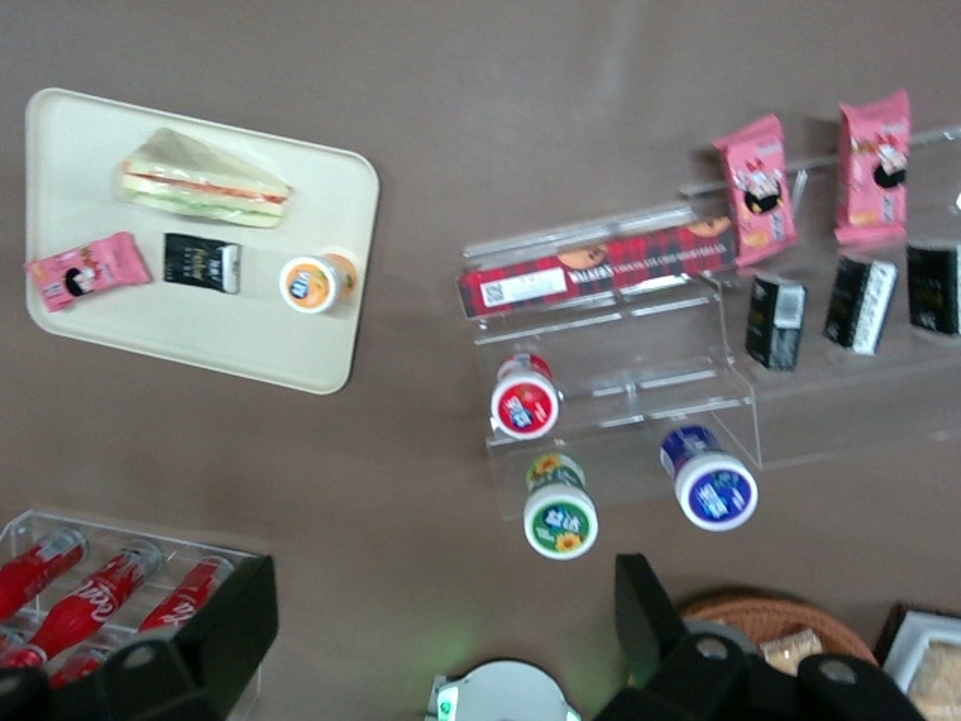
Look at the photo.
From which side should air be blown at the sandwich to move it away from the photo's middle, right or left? right
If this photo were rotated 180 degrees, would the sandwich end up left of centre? no
